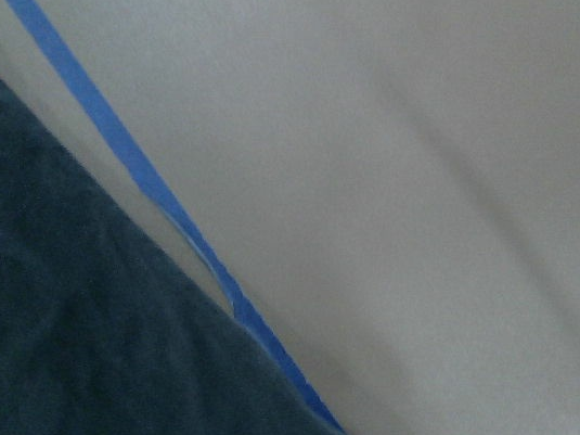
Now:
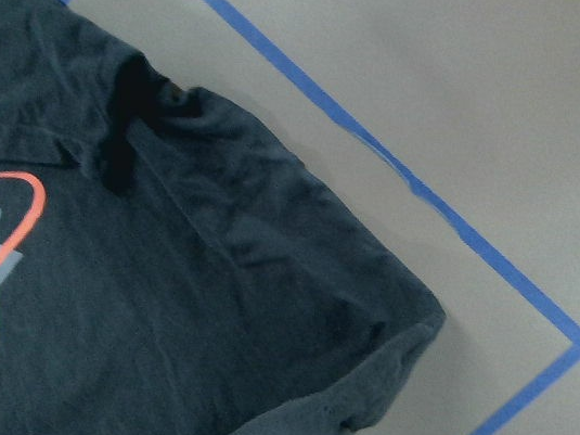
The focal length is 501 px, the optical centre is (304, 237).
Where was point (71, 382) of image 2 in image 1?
out of view
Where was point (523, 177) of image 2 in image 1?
[396, 329]
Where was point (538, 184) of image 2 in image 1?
[415, 344]
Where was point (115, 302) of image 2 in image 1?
out of view
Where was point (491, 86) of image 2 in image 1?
[373, 193]
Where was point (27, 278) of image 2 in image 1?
out of view
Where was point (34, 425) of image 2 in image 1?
out of view
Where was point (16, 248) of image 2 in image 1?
out of view
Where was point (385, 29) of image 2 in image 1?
[243, 82]
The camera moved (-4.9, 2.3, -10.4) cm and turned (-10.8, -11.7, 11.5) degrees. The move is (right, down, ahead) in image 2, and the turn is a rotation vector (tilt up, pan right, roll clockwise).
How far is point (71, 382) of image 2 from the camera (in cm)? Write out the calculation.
Match in image 1: out of view, so can't triangulate
Depth: about 36.7 cm
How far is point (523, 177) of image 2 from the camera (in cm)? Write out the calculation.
Match in image 1: (396, 329)
Lens distortion: small
With the camera's turn undone = (396, 329) rotated by (10.8, 11.7, -11.5) degrees = (513, 205)
Shift in y = 205 - 177 = 28 px
Pixels from centre = 205 - 237 = -32 px
Depth = (focal length * move down - pixels from centre * move ahead) / shift = (501 * 2.3 - (-32) * (-10.4)) / 28 = (1152.3 - 332.8) / 28 = 819.5 / 28 = 29.3 cm
